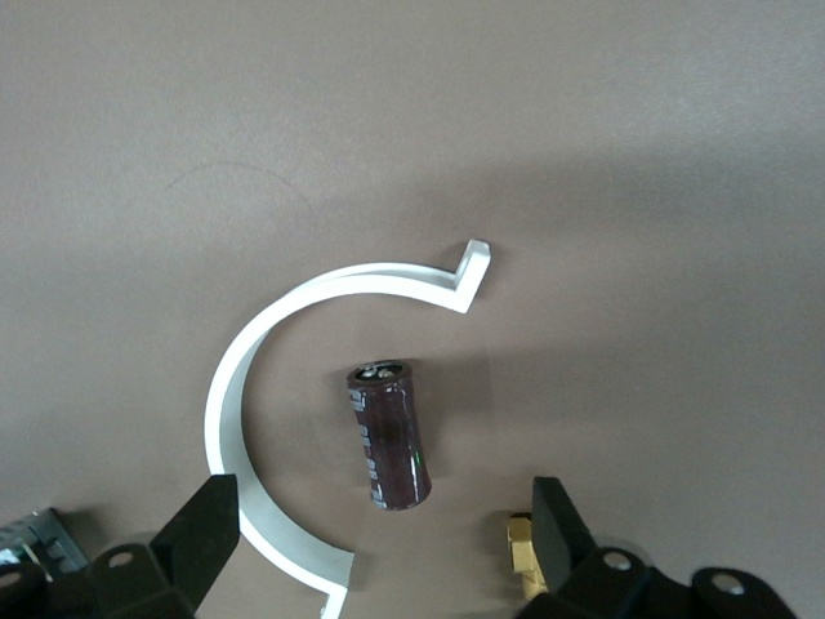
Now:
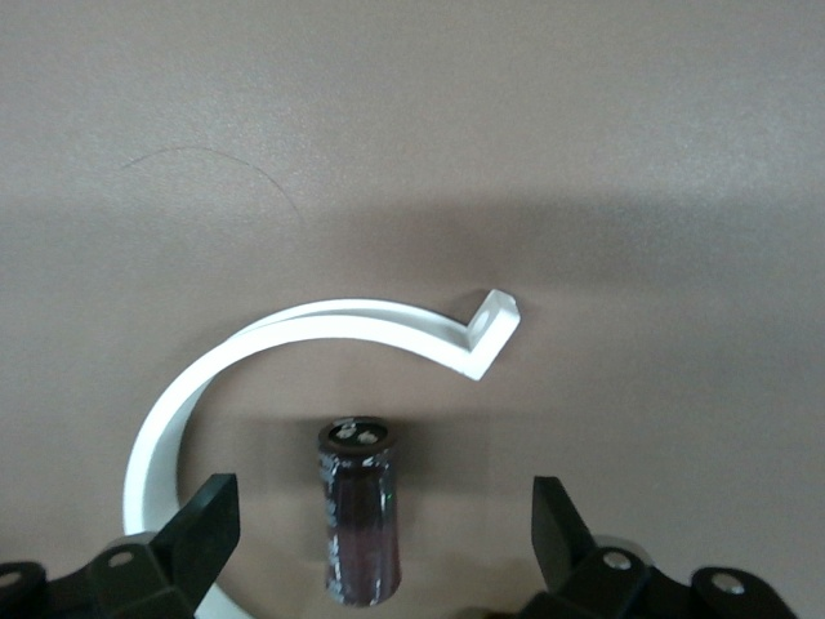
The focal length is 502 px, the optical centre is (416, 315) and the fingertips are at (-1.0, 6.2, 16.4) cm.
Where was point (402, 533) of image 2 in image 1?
[427, 451]
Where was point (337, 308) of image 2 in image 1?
[347, 273]
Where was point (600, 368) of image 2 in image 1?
[571, 293]
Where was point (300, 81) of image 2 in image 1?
[292, 96]
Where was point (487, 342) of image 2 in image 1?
[467, 280]
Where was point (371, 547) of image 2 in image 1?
[401, 459]
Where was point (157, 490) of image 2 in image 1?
[230, 439]
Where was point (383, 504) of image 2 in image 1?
[405, 424]
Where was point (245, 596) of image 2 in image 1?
[309, 521]
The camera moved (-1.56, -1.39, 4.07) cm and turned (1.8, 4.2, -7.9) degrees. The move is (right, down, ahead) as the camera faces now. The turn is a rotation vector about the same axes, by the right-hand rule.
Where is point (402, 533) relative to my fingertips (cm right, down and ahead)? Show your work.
Match in image 1: (427, 451)
Lens distortion: small
With the camera's turn undone = (427, 451) rotated by (-1.8, -4.2, 7.9) degrees = (370, 466)
Parallax in y = 466 - 533 = -67 px
Pixels from centre = 466 - 315 = 151 px
Depth = (focal length × move down - pixels from centre × move ahead) / parallax = (502 × (-1.39) - 151 × 4.07) / (-67) = (-697.78 - 614.57) / (-67) = -1312.35 / (-67) = 19.6 cm
Right of the camera = (x - centre x) × depth / focal length = (402 - 416) × 19.6 / 502 = -0.5 cm
Down from the camera = (y - centre y) × depth / focal length = (533 - 315) × 19.6 / 502 = 8.5 cm
Offset = (right, down, depth) - fingertips = (-0.5, 8.5, 19.6) - (-1.0, 6.2, 16.4) = (0.5, 2.3, 3.2) cm
Between the fingers? no
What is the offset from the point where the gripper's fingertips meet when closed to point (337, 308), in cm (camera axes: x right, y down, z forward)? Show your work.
Match in image 1: (347, 273)
Lens distortion: small
With the camera's turn undone = (347, 273) rotated by (-1.8, -4.2, 7.9) degrees = (315, 277)
Parallax in y = 277 - 308 = -31 px
Pixels from centre = 277 - 315 = -38 px
Depth = (focal length × move down - pixels from centre × move ahead) / parallax = (502 × (-1.39) - (-38) × 4.07) / (-31) = (-697.78 - (-154.66)) / (-31) = -543.12 / (-31) = 17.5 cm
Right of the camera = (x - centre x) × depth / focal length = (337 - 416) × 17.5 / 502 = -2.8 cm
Down from the camera = (y - centre y) × depth / focal length = (308 - 315) × 17.5 / 502 = -0.2 cm
Offset = (right, down, depth) - fingertips = (-2.8, -0.2, 17.5) - (-1.0, 6.2, 16.4) = (-1.8, -6.4, 1.1) cm
Between the fingers? no
